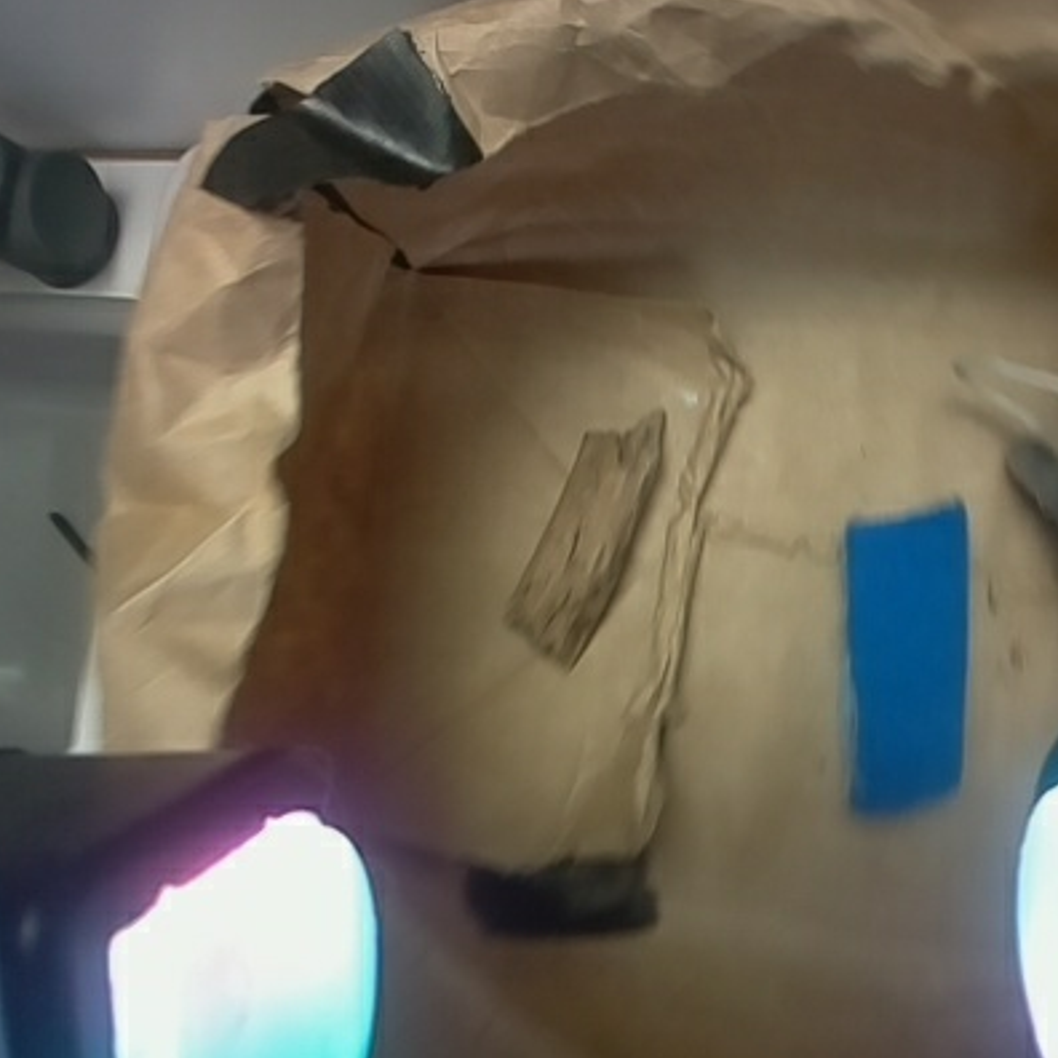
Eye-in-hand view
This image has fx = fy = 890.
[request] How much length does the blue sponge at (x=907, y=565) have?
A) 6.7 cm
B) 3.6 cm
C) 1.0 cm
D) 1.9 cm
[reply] A
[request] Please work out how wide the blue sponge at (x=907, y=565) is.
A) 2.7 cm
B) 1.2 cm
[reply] A
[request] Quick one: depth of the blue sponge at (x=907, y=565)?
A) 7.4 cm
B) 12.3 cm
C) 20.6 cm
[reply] C
